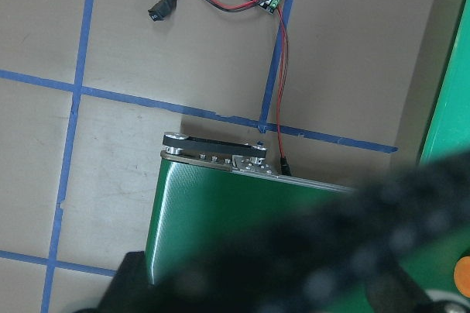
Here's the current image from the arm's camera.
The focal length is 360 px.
Which direction and how far sideways to align the fingertips with the yellow button, in centimeters? Leave out the unit. Count left as positive.
-26.7
How far should I advance the hand so its fingertips are level with the yellow button, in centimeters? Leave out the unit.
25.6
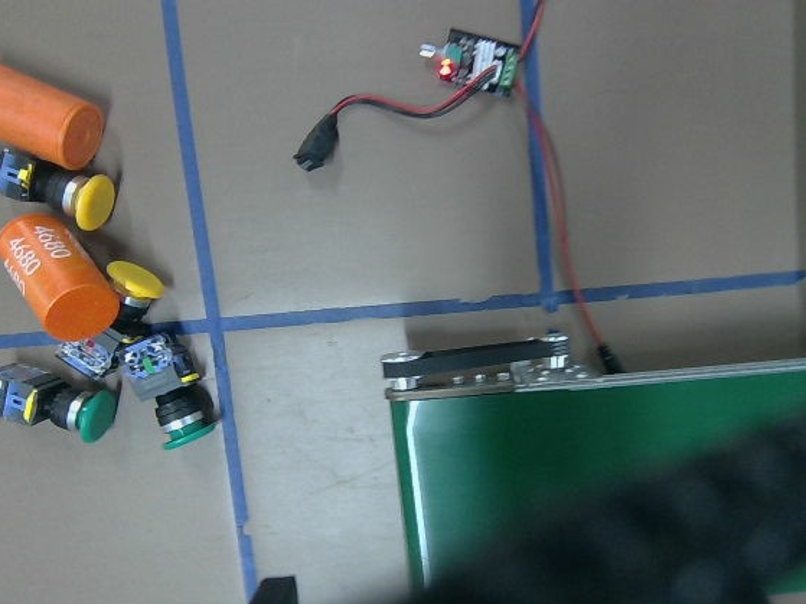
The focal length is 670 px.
Which direction and how far sideways to align the fingertips with the yellow button seen at (142,284), in centimeters? Leave out the unit. Count left as positive.
21.9
How far should I advance the hand so its fingertips are level with the yellow button seen at (142,284), in centimeters? Leave out the unit.
29.8
